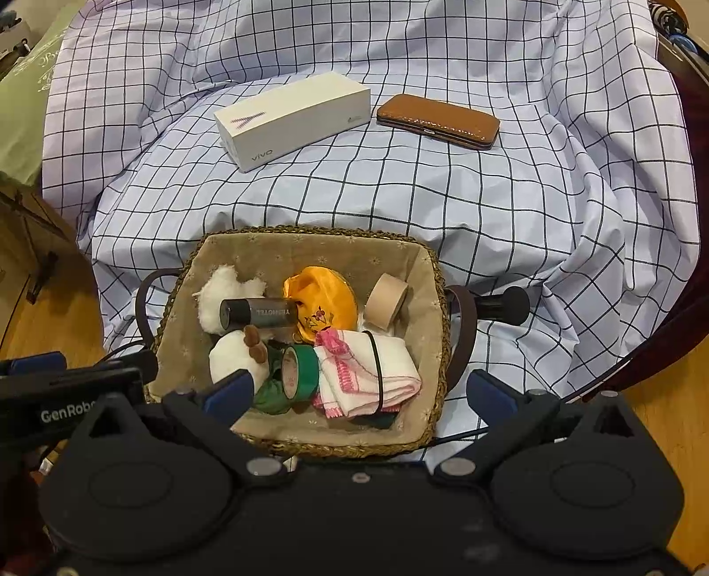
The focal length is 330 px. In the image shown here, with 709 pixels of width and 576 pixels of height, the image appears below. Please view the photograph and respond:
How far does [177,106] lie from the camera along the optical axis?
434 mm

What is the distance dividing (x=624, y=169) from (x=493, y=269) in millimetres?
205

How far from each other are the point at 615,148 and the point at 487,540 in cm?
40.3

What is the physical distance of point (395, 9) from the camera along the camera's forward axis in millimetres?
405

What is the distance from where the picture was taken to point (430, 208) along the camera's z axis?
0.300 meters

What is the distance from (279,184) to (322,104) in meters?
0.118

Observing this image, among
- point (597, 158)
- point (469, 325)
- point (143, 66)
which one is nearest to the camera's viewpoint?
point (469, 325)

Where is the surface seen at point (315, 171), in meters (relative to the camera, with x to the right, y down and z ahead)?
(-0.049, -0.124, 0.320)

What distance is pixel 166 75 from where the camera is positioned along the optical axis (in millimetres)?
418

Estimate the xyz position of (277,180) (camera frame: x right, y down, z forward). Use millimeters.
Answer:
(-87, -113, 314)

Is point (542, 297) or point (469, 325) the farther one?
point (542, 297)

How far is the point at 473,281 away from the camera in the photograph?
1.003 feet

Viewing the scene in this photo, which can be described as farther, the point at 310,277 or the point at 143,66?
the point at 143,66

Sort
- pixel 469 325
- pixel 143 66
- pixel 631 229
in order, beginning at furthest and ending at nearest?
pixel 143 66, pixel 631 229, pixel 469 325

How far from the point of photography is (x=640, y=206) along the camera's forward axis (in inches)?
9.73

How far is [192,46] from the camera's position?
1.481 feet

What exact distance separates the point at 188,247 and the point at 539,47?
58.3cm

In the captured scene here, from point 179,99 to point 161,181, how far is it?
21.7 centimetres

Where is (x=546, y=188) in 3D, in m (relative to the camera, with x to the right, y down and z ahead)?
(0.192, -0.110, 0.298)

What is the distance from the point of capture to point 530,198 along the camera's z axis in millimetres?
296

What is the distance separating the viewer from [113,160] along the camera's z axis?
0.358 metres

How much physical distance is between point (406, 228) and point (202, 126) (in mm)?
373

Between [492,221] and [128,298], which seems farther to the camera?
[128,298]
